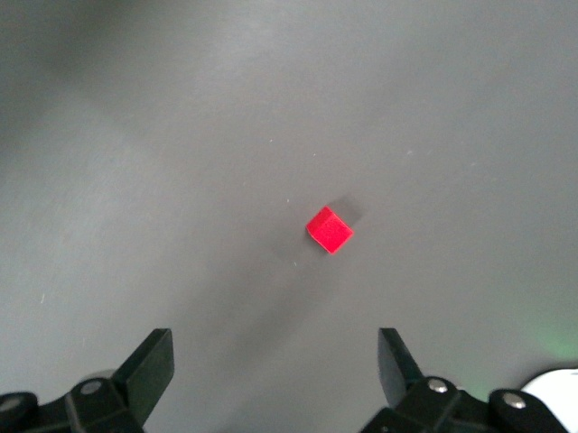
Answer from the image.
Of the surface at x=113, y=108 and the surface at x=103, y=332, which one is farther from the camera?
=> I think the surface at x=103, y=332.
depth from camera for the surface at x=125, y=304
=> Maybe 0.408 meters.
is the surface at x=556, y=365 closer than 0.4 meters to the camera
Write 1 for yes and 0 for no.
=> 0
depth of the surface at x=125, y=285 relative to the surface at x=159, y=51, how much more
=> Looks like 0.061 meters.
